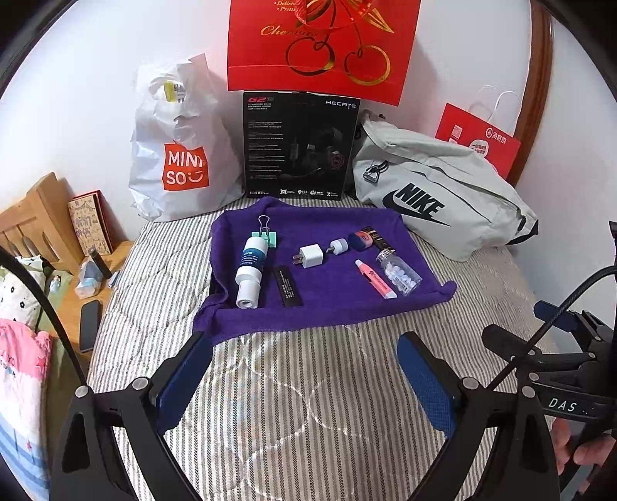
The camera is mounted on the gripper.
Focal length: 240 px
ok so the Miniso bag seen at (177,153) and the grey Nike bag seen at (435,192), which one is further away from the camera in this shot The grey Nike bag.
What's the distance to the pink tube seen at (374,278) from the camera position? 35.1 centimetres.
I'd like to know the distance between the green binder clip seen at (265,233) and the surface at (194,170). 16.4 centimetres.
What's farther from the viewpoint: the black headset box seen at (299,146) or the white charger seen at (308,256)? The black headset box.
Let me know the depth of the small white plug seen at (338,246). 37.9 centimetres.
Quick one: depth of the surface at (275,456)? 19.5 centimetres.
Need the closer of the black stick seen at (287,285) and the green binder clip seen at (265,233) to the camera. The black stick.
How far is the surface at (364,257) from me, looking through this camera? 39.5 centimetres.
